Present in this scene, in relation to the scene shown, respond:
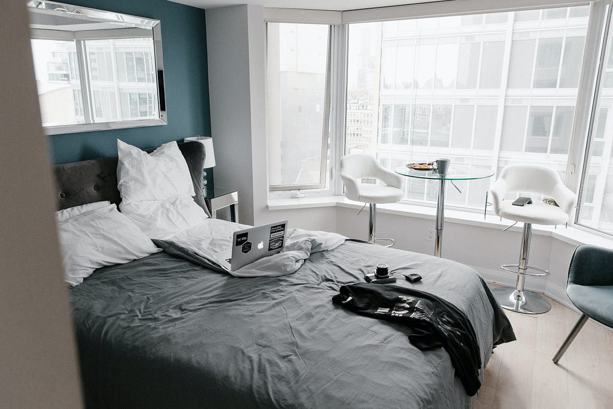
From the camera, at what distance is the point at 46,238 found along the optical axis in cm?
36

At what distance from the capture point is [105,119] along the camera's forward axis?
3.45 m

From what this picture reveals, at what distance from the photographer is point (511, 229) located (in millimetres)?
3922

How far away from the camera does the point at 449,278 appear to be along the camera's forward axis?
258 centimetres

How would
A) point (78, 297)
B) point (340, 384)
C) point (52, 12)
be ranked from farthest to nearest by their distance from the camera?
point (52, 12)
point (78, 297)
point (340, 384)

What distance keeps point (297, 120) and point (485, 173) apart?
1.93 metres

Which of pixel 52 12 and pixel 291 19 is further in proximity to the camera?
pixel 291 19

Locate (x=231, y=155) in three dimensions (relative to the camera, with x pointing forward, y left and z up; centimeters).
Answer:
(450, 74, 48)

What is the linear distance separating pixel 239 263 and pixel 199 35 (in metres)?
2.60

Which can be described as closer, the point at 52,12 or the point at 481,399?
the point at 481,399

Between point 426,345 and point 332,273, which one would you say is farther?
point 332,273

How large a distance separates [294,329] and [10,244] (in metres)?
1.80

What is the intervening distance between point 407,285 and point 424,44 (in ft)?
9.37

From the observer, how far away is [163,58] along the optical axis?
391cm

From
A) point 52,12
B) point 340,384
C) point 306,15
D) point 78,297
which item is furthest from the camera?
point 306,15

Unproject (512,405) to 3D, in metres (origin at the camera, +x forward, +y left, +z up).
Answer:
(2.49, -1.13, -1.10)

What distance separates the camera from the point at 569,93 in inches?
150

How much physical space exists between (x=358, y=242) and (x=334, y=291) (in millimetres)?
864

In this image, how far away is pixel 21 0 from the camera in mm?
329

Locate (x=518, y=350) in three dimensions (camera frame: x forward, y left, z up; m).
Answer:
(3.02, -1.41, -0.97)

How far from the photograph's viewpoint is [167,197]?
11.2 ft

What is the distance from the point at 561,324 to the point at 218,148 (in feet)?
11.0

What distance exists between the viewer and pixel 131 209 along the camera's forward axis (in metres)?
3.17
